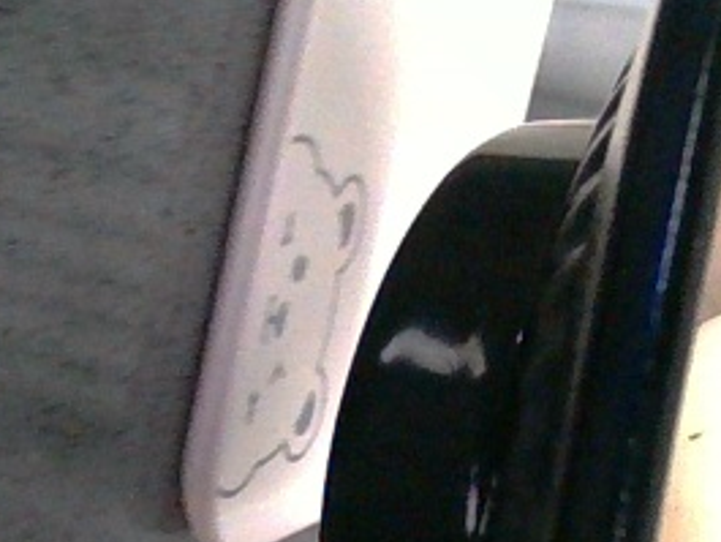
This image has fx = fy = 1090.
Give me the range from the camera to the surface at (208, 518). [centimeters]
Close to 27.6 centimeters.
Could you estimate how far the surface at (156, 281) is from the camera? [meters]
Looks like 0.271 meters.
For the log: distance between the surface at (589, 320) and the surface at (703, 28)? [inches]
My estimate is 0.8 inches.
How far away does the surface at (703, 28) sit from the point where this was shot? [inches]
It's roughly 2.7 inches from the lens.
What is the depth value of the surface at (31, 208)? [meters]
0.224 meters from the camera.
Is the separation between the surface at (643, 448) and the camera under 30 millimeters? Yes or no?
No.
